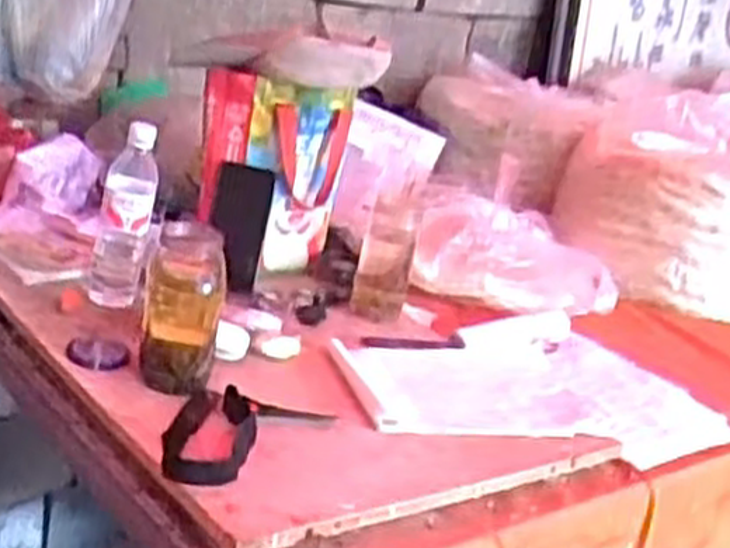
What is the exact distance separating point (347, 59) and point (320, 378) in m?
0.444

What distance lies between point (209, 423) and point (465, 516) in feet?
0.922

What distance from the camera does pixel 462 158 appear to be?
2125 millimetres

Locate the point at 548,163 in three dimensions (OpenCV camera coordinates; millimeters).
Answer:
(348, -214, 2183)

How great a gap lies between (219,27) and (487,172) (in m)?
0.674

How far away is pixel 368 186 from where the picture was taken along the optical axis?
189.3 centimetres

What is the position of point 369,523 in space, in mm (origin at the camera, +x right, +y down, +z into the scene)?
(3, 240, 1034)

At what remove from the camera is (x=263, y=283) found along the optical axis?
5.011 feet

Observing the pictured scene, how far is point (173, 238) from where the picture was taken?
1.131 metres

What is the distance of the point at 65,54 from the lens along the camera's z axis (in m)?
1.315

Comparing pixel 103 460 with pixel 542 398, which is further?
pixel 542 398

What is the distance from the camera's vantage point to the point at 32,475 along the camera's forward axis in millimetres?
2025

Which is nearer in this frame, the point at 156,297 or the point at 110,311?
the point at 156,297

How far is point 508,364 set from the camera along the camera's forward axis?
1.443 metres

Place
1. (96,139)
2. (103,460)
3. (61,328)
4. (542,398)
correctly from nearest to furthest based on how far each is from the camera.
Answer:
(103,460) → (61,328) → (542,398) → (96,139)

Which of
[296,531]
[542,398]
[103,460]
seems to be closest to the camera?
[296,531]

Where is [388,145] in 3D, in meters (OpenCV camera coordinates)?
(0.036, -0.228, 1.943)

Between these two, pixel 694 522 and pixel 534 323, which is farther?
pixel 534 323

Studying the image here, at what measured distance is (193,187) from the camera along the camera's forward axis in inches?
61.68

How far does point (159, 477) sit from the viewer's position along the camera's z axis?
0.999 m

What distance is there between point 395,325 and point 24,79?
59.4cm

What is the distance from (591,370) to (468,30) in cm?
120.5

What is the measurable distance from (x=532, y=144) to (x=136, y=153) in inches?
43.03
